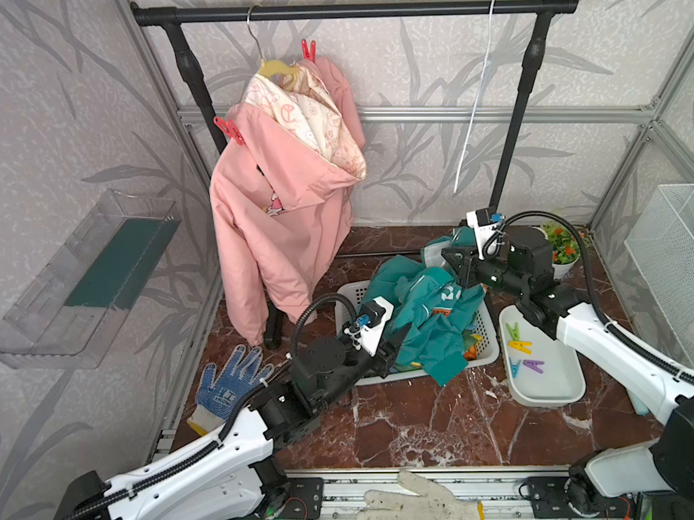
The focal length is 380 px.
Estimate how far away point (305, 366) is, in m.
0.517
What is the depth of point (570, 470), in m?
0.691
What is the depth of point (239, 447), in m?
0.495
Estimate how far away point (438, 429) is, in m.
0.837
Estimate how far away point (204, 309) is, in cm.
109.6
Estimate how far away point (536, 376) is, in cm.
91.4
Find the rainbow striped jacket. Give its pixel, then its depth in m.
(470, 340), 0.880 m
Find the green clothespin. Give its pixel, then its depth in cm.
(515, 336), 96.7 cm
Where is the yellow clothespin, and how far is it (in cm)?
(515, 344), 95.1 cm
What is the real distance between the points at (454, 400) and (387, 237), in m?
0.543
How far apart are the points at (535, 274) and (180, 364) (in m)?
0.902
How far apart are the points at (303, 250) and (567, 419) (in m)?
0.710
